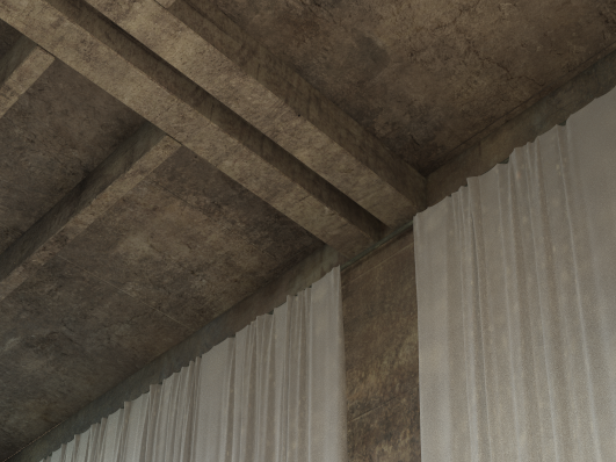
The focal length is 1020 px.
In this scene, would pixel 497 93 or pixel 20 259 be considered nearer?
pixel 497 93

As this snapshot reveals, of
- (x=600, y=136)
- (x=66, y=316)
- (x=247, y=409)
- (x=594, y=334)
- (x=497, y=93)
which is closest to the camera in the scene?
(x=594, y=334)

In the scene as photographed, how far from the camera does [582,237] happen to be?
29.3ft

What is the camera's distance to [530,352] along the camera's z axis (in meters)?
8.72

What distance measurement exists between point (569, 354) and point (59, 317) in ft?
24.6

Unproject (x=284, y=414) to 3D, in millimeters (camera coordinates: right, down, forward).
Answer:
(-257, 1948, 10831)

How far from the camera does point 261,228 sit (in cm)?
1215

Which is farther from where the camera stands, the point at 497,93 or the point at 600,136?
the point at 497,93

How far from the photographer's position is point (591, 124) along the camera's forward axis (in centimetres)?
960

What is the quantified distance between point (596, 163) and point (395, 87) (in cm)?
230

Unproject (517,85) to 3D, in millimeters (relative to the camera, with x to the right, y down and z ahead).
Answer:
(2085, -1411, 10515)

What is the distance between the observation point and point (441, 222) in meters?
10.5

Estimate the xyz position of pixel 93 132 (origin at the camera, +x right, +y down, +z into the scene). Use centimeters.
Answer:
(-223, -98, 1119)

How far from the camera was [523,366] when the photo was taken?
28.1 ft

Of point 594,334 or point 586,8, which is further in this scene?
point 586,8

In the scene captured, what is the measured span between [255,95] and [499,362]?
3406 millimetres

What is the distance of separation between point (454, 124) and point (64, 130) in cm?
404

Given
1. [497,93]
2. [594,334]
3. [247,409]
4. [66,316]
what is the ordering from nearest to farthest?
[594,334] → [497,93] → [247,409] → [66,316]

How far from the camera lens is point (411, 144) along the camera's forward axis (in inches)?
438

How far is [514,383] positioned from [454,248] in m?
2.01

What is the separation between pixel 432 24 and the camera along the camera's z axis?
10.1m

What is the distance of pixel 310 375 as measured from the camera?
10.9 m

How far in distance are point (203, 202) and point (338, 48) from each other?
101 inches
